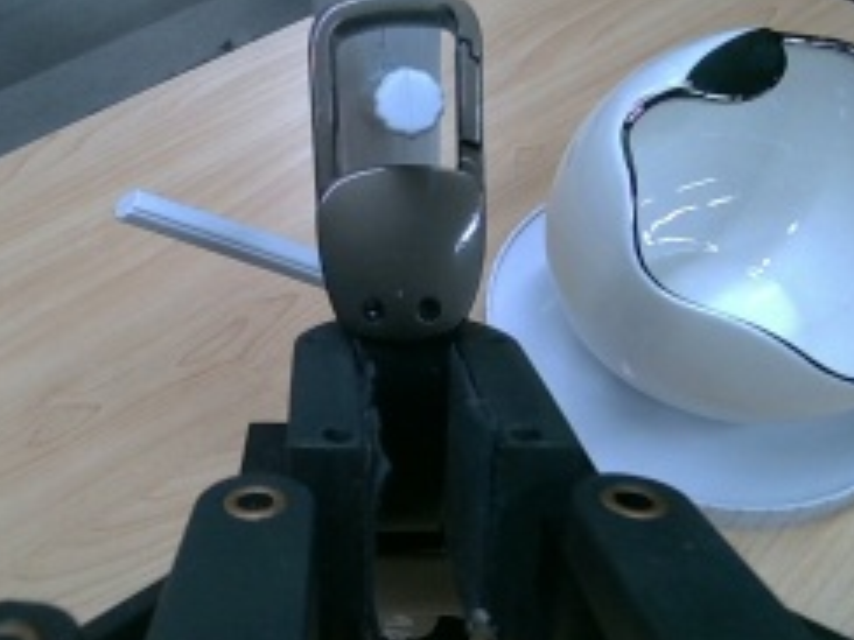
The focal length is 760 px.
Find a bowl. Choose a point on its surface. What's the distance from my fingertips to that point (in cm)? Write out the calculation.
Where the fingertips would meet: pixel (387, 390), depth ~ 11.4 cm
Bowl: pixel (771, 194), depth ~ 28.8 cm
Forward = object depth - fingertip depth = 28.8 - 11.4 = 17.4 cm
Right of the fingertips ~ 16.1 cm
Down from the fingertips ~ -6.3 cm
Total distance = sqrt(forward**2 + right**2 + down**2) = sqrt(17.4**2 + 16.1**2 + (-6.3)**2) = 24.5 cm
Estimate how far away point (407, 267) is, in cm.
10.2
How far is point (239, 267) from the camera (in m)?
0.356
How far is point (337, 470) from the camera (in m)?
0.079
